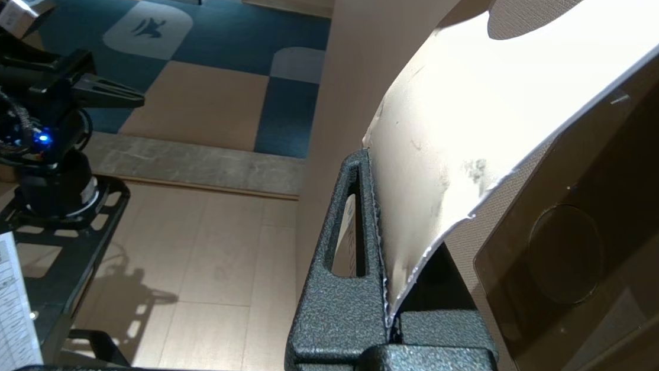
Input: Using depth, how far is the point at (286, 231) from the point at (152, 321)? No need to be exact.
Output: The segment joining the point at (286, 231) and the point at (152, 321) has a length of 47cm.
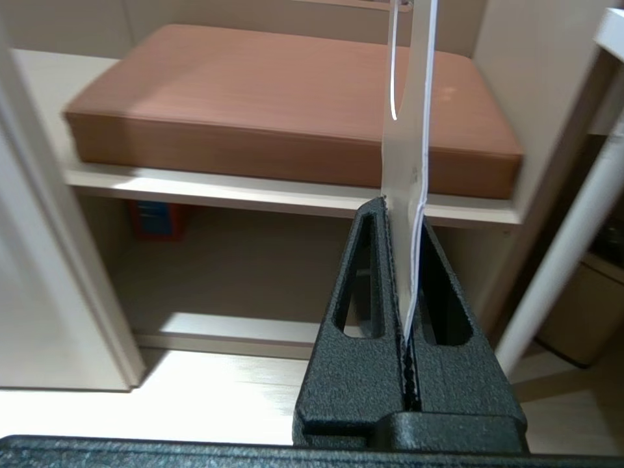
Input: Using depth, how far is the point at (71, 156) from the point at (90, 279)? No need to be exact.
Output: The segment joining the point at (71, 156) and the point at (90, 279) has a length of 20cm.
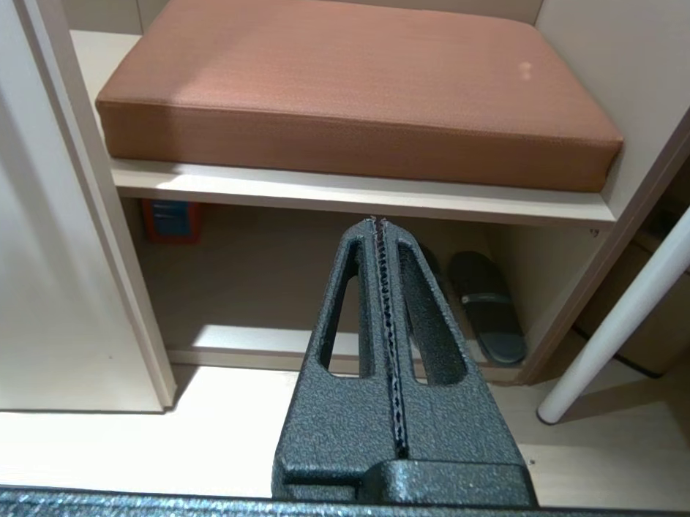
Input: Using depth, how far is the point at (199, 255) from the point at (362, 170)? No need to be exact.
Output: The segment joining the point at (199, 255) and the point at (362, 170) has a length of 50cm.
